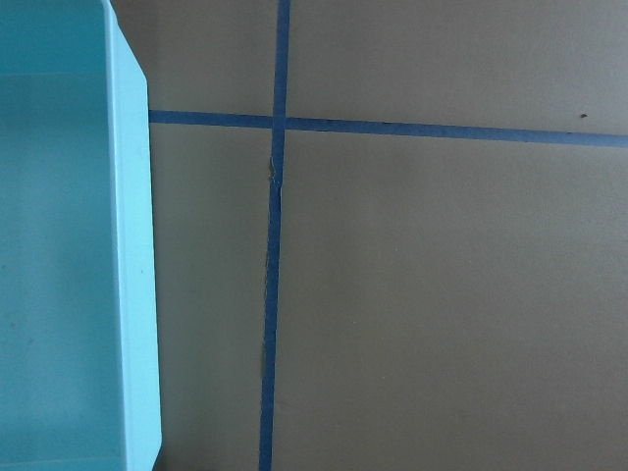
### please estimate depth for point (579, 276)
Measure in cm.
around 38.9 centimetres

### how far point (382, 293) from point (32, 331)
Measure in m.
around 0.277 metres

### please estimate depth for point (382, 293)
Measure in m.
around 0.376 metres

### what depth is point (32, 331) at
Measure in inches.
around 13.9 inches

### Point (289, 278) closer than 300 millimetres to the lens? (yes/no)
no

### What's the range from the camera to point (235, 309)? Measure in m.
around 0.367 metres

